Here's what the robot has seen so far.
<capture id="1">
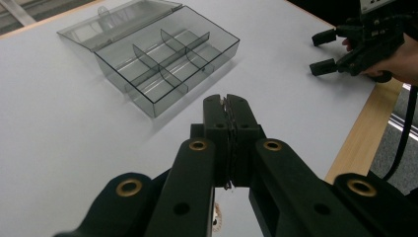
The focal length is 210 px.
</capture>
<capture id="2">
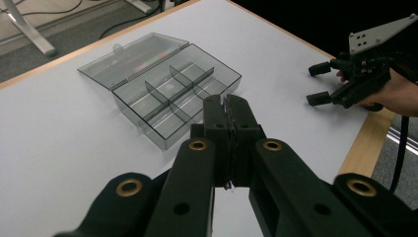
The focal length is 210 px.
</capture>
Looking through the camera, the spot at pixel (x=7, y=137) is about 31.2 cm away.
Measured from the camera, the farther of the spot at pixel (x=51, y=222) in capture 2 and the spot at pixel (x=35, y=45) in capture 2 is the spot at pixel (x=35, y=45) in capture 2.
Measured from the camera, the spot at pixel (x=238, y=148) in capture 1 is 8.7 cm away.
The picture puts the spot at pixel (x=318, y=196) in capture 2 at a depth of 5.5 cm.
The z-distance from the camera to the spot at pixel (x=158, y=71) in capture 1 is 33.6 cm.
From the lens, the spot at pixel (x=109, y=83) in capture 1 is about 32.2 cm away.
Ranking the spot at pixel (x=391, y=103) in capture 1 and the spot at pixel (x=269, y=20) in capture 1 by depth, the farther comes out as the spot at pixel (x=269, y=20) in capture 1.
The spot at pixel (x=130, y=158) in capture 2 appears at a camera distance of 31.6 cm.
